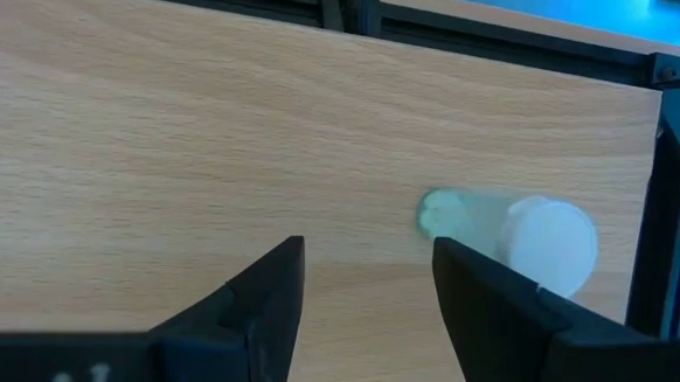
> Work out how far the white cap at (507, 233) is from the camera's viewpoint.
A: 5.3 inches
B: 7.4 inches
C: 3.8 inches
C
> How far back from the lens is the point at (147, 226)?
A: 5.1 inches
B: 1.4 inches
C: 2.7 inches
A
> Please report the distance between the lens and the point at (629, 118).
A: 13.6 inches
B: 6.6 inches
B
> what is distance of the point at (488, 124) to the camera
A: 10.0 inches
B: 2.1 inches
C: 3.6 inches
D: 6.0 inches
D
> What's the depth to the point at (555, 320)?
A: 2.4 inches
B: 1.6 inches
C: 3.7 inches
A
